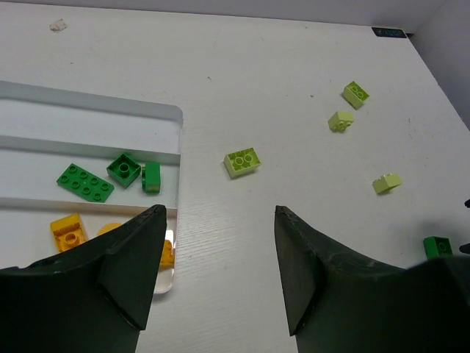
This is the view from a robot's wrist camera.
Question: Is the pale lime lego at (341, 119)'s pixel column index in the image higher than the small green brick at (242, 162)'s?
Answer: yes

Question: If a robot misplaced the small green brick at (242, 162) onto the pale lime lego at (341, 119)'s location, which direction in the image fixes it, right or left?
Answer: left

